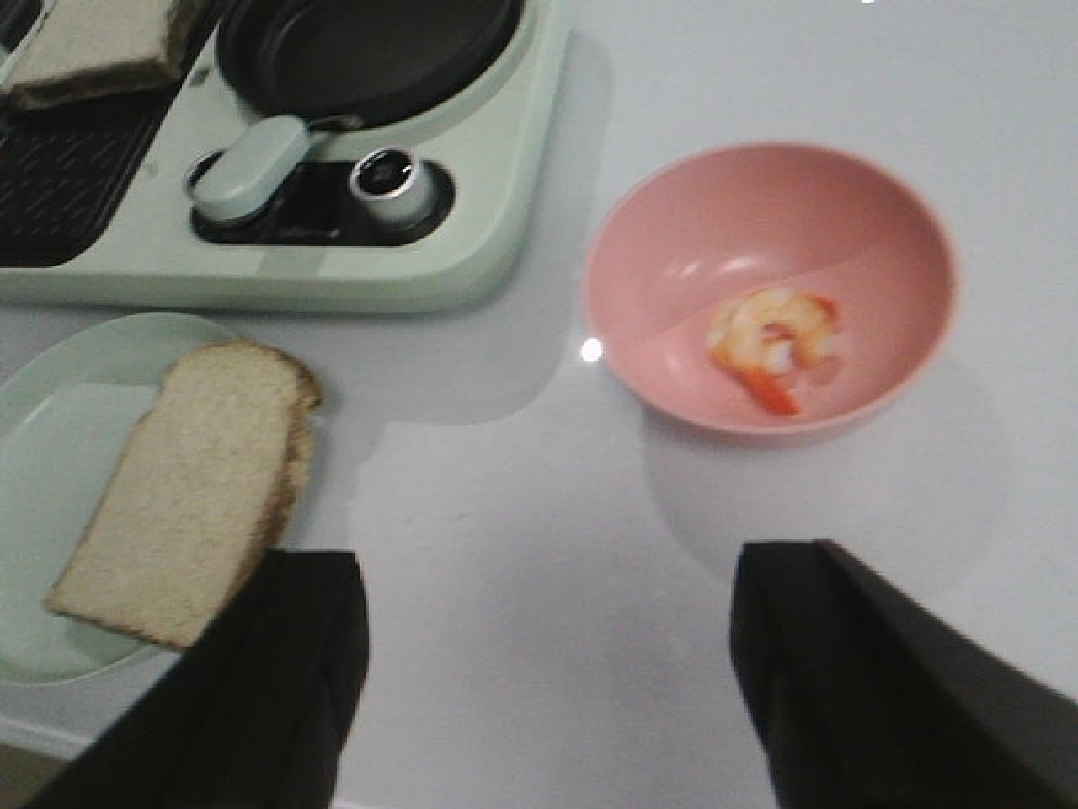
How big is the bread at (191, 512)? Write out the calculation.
Physical size ≈ 12.9 cm
Edges: (129, 633), (275, 350)
Size in the image = sqrt((275 - 129)^2 + (633 - 350)^2) = 318 px
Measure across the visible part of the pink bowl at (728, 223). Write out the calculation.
Physical size ≈ 13.0 cm
Edges: (588, 264), (951, 317)
Size in the image = sqrt((951 - 588)^2 + (317 - 264)^2) = 367 px
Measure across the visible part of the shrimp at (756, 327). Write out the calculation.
Physical size ≈ 4.7 cm
Edges: (721, 306), (817, 365)
Size in the image = sqrt((817 - 721)^2 + (365 - 306)^2) = 113 px
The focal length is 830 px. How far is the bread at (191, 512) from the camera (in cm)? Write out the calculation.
Distance = focal length * physical size / size in the image = 830 * 12.9 / 318 = 33.7 cm
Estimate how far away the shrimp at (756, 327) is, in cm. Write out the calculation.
Distance = focal length * physical size / size in the image = 830 * 4.7 / 113 = 34.5 cm
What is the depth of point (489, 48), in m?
0.390
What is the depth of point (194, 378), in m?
0.385
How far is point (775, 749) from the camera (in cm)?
9.4
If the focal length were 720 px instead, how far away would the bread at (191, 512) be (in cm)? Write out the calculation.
Distance = focal length * physical size / size in the image = 720 * 12.9 / 318 = 29.2 cm
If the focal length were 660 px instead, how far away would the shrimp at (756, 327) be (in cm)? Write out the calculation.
Distance = focal length * physical size / size in the image = 660 * 4.7 / 113 = 27.5 cm
